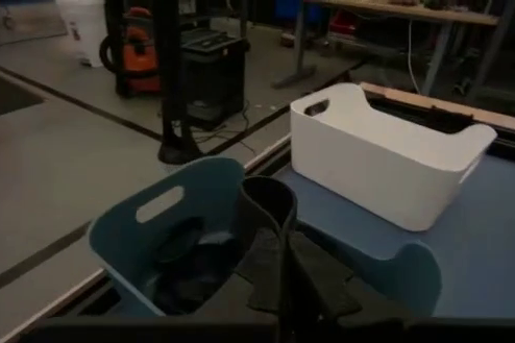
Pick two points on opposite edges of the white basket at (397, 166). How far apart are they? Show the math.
True span ≈ 18.1 cm
Edges: (291, 129), (462, 182)
Span in the image = √((462 - 291)² + (182 - 129)²) = 179 px
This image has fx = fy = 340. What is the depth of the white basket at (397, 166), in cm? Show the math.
Depth = focal length × true span / span in the image = 340 × 18.1 / 179 = 34.4 cm
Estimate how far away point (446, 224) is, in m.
0.353
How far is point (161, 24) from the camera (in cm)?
167.4
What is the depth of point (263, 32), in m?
4.643
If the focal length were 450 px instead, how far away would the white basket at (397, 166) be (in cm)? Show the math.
Depth = focal length × true span / span in the image = 450 × 18.1 / 179 = 45.5 cm
